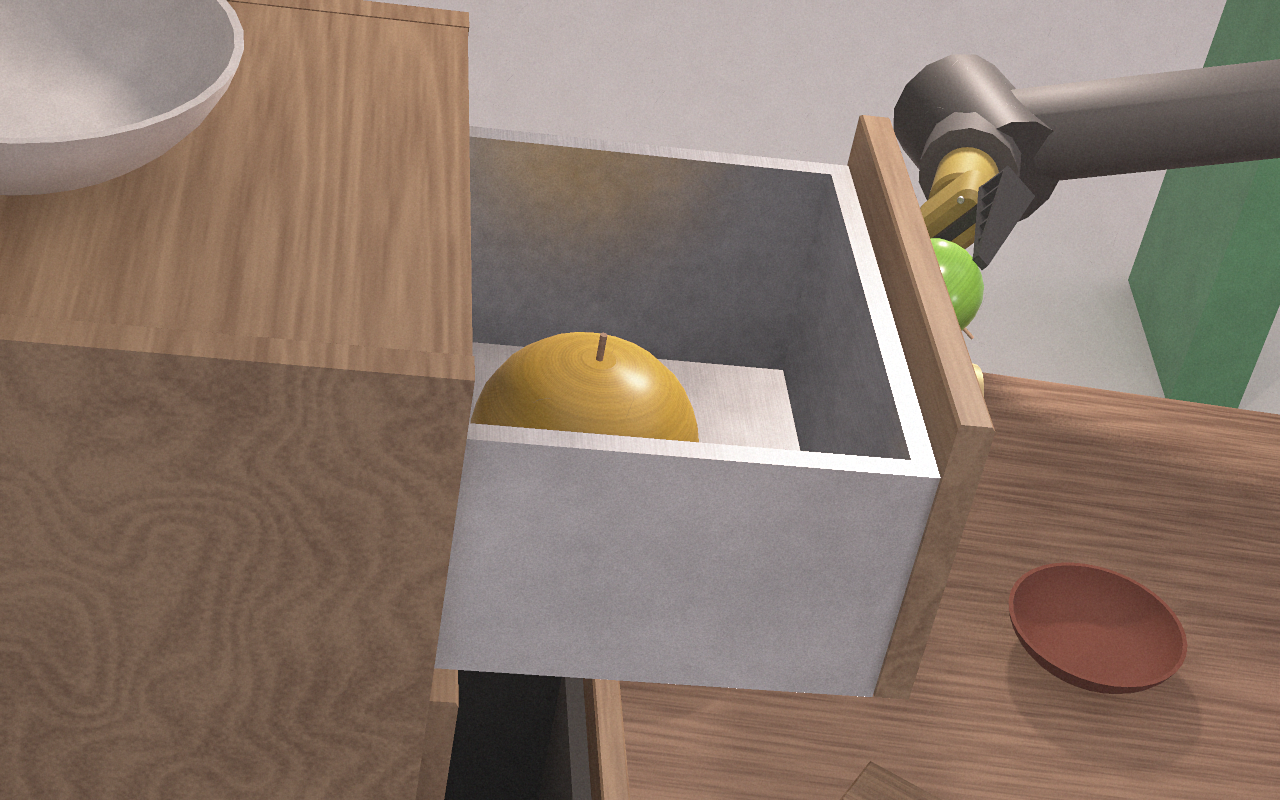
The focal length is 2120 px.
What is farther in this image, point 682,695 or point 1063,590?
point 1063,590

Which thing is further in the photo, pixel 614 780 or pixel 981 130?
pixel 981 130

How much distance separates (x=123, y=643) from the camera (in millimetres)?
656

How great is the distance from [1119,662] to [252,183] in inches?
34.27

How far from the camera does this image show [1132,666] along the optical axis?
54.52 inches

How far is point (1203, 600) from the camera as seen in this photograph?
1.459m

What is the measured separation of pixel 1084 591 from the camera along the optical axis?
4.669 ft

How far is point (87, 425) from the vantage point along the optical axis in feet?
1.986

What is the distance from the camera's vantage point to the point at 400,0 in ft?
11.427

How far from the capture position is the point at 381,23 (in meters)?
0.774

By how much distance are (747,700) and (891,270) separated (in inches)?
23.93

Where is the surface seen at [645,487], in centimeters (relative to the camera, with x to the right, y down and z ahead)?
(0.2, 2.7, 66.0)

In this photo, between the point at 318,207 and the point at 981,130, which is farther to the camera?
the point at 981,130

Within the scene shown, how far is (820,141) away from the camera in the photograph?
130.87 inches

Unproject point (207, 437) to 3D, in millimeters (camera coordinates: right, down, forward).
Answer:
(-125, 11, 611)

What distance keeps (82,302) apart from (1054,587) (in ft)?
3.068

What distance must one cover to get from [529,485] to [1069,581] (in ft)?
2.746

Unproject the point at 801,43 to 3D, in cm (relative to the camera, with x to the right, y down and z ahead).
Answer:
(27.4, -60.5, 359.4)

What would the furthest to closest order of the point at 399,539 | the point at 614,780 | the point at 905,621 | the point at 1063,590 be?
the point at 1063,590, the point at 614,780, the point at 905,621, the point at 399,539

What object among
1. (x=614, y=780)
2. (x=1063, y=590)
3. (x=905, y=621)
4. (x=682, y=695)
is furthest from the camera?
(x=1063, y=590)

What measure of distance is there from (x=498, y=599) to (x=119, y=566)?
0.121 meters

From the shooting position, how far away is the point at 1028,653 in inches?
53.46

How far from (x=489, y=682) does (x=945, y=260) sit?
0.463 m
